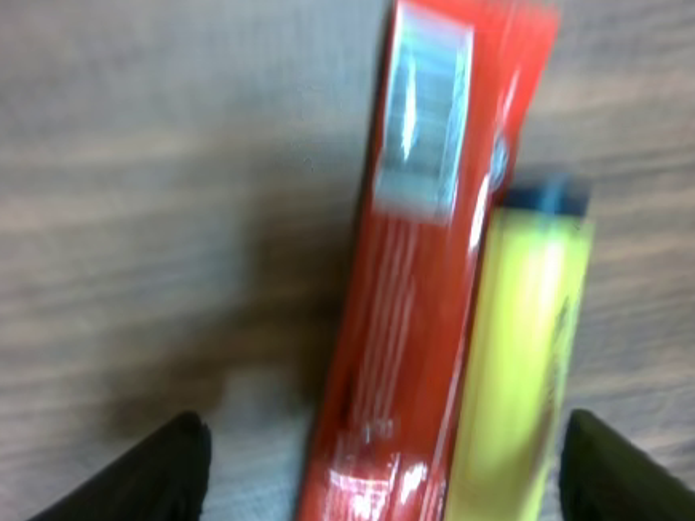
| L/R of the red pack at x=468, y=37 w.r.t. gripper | Right. |
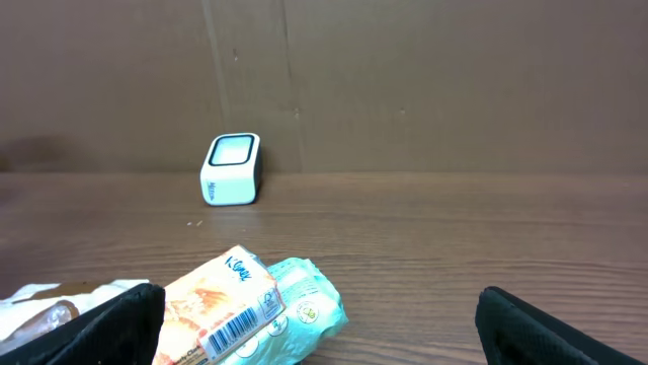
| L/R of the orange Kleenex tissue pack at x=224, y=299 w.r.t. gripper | Left. |
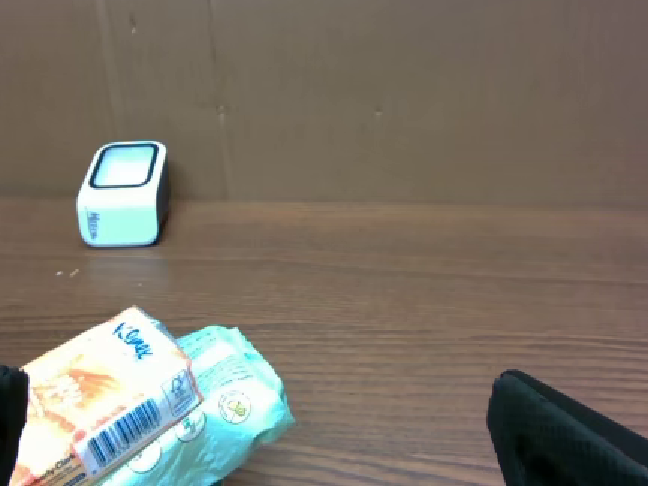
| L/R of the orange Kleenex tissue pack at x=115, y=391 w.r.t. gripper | Left. |
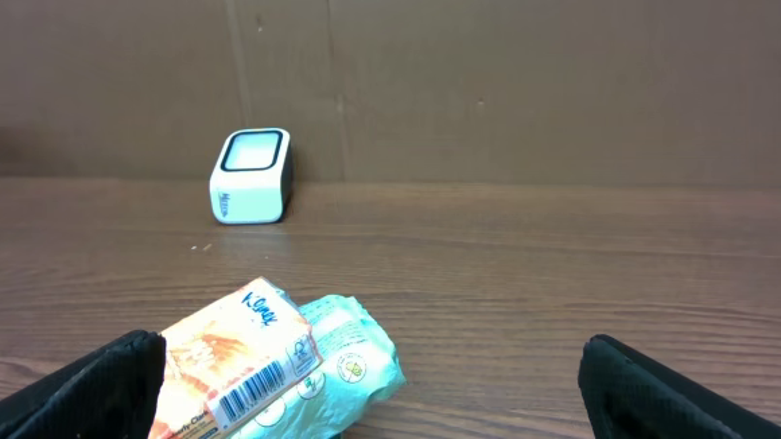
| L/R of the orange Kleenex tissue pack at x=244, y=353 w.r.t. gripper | Left. |
